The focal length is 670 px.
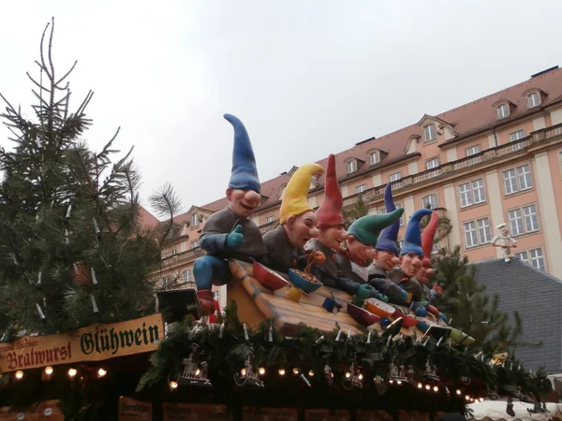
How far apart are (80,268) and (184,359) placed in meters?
1.63

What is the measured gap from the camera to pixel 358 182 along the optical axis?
45.6 metres

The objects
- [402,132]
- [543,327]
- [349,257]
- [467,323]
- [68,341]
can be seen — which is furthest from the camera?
[402,132]

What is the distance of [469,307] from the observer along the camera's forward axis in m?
14.9

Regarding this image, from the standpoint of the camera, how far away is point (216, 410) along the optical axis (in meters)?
7.44

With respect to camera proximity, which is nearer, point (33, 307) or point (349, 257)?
point (33, 307)

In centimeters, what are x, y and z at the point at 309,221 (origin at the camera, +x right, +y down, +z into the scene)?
(38, 14, 882)

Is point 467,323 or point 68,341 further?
point 467,323

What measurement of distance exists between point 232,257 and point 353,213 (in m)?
8.82

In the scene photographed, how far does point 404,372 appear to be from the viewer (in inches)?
303

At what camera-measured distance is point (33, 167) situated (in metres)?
7.84

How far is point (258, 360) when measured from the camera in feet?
19.8

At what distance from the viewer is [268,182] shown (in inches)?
2045

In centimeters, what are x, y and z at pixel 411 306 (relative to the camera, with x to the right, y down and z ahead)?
(231, 170, 1176)

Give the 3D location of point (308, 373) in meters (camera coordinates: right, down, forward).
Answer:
(0.29, 1.73, 7.05)

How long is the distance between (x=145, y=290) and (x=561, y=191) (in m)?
32.3

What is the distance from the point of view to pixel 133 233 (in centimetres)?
693

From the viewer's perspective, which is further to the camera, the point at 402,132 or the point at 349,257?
the point at 402,132

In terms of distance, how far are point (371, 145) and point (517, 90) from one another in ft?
35.8

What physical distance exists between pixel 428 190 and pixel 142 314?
35063mm

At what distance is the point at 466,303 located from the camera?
14.9 metres

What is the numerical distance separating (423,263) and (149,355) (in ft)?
24.4

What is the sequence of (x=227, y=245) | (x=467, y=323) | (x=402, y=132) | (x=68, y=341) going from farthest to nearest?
(x=402, y=132), (x=467, y=323), (x=227, y=245), (x=68, y=341)
